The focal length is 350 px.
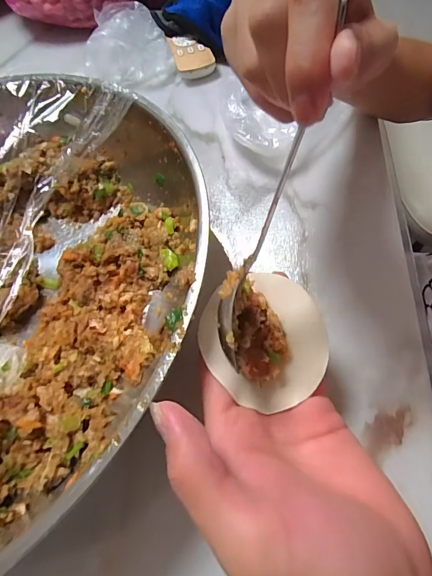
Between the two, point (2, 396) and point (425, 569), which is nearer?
point (425, 569)

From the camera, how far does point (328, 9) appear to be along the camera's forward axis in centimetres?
9.9

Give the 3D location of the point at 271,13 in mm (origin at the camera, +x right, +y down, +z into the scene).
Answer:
(20, -102, 109)

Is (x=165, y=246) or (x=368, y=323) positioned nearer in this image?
(x=368, y=323)

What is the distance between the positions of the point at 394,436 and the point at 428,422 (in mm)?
25

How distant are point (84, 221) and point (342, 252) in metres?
0.231

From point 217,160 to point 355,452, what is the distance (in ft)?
0.865

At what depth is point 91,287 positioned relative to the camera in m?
0.284

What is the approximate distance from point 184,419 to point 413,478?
15.3 centimetres

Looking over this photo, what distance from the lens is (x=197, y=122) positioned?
363 mm

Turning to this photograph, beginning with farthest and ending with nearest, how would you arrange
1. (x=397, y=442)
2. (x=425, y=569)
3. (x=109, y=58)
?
(x=109, y=58) → (x=397, y=442) → (x=425, y=569)

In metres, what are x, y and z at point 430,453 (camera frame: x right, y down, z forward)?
(0.133, 0.095, 0.235)

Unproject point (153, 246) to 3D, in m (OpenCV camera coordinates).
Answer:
(-0.049, -0.039, 0.297)

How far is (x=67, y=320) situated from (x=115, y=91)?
181mm

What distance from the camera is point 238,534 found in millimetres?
151

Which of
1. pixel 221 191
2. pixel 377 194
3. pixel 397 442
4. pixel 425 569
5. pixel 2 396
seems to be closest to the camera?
pixel 425 569

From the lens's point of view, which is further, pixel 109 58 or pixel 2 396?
pixel 109 58

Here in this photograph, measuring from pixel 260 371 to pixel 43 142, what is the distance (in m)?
0.290

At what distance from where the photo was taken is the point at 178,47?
38.3cm

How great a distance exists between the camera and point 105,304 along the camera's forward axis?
282 mm

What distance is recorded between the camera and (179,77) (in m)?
0.389

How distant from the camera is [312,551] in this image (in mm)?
149

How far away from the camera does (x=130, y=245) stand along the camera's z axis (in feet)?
0.970
